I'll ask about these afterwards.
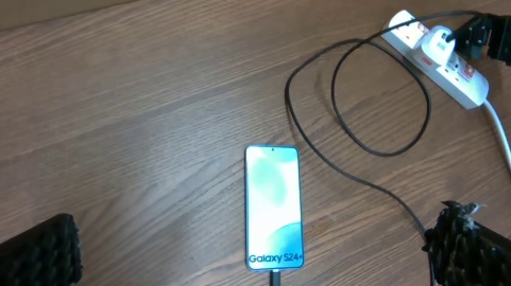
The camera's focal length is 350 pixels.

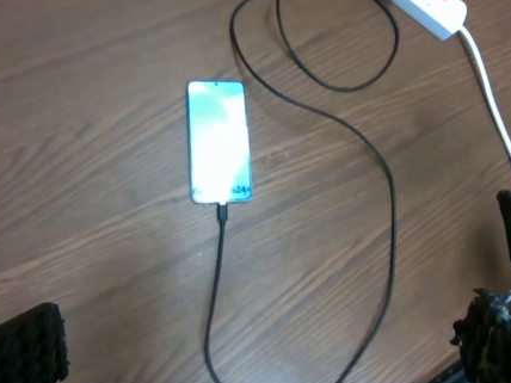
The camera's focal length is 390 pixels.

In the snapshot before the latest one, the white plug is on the right.
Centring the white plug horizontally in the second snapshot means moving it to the left.
